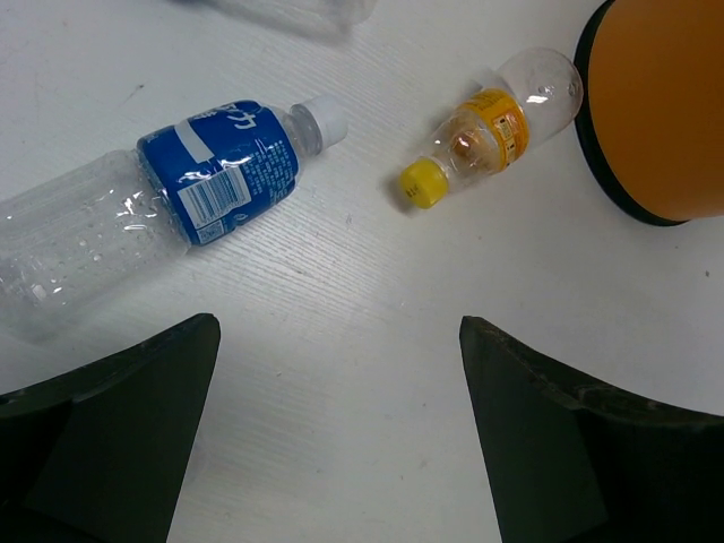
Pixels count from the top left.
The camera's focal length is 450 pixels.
Say the depth of the surface at (112, 74). I need it in inches. Just the number.
10
Camera-to-surface at (51, 454) range (inches)? Just the number.
3
Which is further into the scene, the surface at (341, 321) or the surface at (689, 206)?
surface at (689, 206)
how far apart the surface at (278, 225) and the surface at (580, 35)
I need it in inches. Just the number.
13
Tell me how far into the scene the surface at (580, 35) sits, measured from the camera. I need it in inches. Just the number.
16
Tell me the distance from the camera to the surface at (278, 225). I need it in inches. Just the number.
12
Tell me the distance between the surface at (424, 143) and the surface at (689, 206). I need it in inches. Just the number.
10
